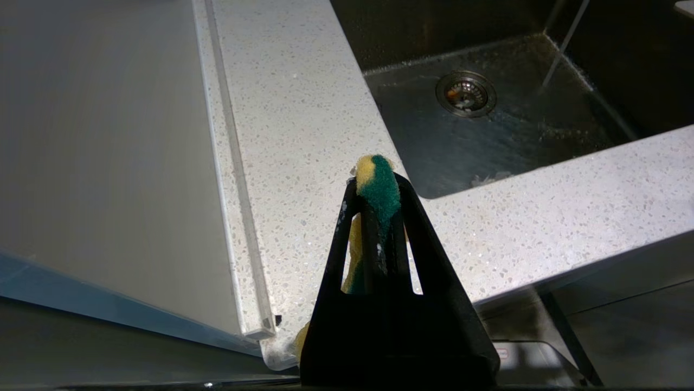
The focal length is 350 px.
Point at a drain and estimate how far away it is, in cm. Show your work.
Pixel: (466, 94)
Endpoints: (436, 94), (495, 94)
Span in pixels = 495 − 436 = 59 px
Actual span ≈ 12.0 cm
Distance = focal length × actual span ÷ span in pixels = 350 × 12.0 ÷ 59 = 71.2 cm
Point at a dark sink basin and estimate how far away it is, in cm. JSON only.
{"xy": [456, 56], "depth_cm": 73.2}
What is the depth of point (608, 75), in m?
0.68
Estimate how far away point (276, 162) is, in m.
0.36
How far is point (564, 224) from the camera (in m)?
0.32
